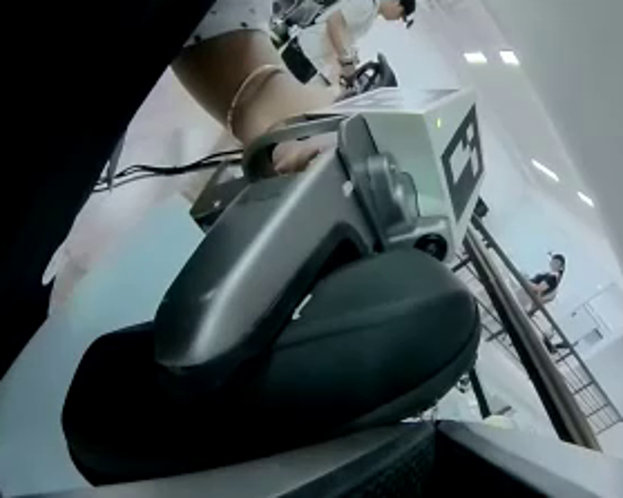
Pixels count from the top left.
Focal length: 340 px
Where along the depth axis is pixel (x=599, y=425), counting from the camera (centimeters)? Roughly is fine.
475 cm or so.

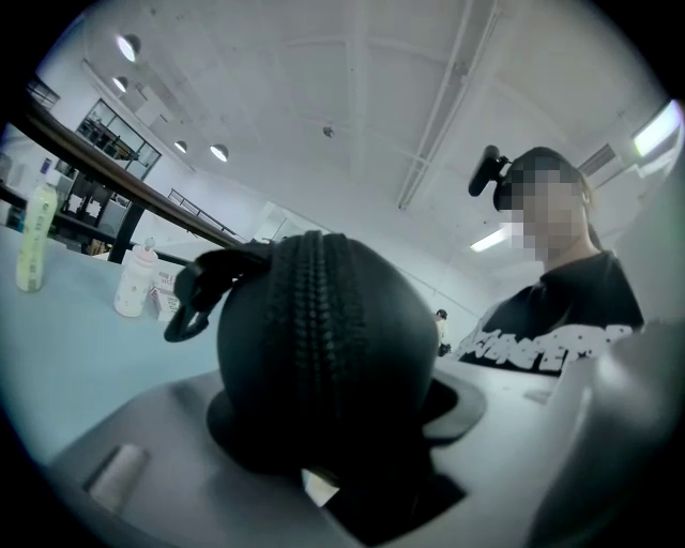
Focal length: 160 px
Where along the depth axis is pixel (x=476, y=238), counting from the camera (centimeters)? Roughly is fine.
295 cm or so.

